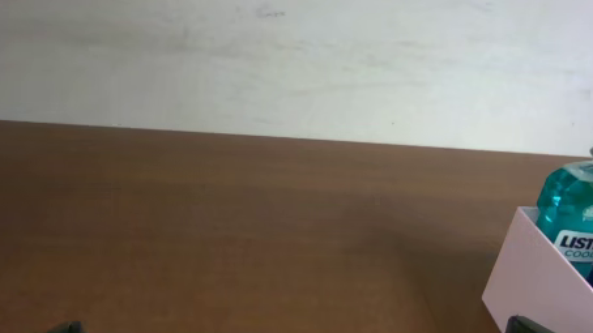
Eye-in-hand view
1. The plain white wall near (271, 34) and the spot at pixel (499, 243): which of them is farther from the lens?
The plain white wall near (271, 34)
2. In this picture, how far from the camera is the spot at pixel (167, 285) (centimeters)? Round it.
35 cm
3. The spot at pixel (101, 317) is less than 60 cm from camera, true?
Yes
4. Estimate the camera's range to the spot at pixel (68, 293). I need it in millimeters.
332 mm
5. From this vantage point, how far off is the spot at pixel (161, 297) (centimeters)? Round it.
33 cm
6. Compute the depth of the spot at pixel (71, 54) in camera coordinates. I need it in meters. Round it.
0.59 m
